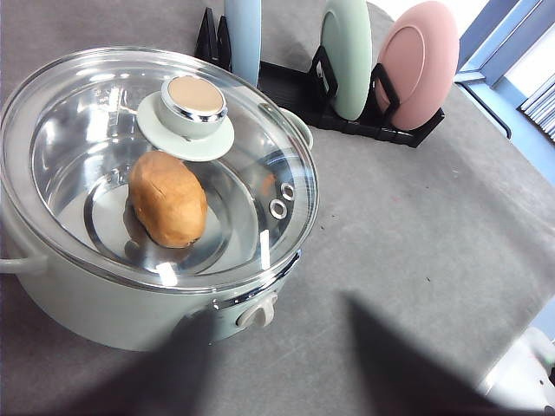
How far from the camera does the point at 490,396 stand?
71 millimetres

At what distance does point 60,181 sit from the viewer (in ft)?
1.10

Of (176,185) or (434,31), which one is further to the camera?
(434,31)

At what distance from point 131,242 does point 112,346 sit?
91mm

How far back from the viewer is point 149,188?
1.091 feet

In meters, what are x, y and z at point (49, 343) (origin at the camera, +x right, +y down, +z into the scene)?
(-0.196, 0.112, 0.324)

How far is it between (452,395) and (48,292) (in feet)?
0.95

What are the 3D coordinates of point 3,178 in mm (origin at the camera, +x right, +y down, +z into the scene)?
(-177, -18, 246)

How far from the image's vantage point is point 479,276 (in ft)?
1.94

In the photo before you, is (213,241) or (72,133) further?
(213,241)

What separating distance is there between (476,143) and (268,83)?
475 millimetres

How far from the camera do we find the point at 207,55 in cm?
53.6

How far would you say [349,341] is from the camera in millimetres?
438

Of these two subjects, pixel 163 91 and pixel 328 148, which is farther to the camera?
pixel 328 148

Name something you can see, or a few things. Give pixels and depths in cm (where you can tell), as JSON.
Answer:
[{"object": "glass lid", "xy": [114, 138]}, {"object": "potato", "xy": [167, 198], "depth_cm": 33.0}]

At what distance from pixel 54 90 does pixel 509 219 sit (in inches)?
28.32

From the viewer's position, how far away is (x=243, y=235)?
1.367 ft

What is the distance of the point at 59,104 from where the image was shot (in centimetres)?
31.3
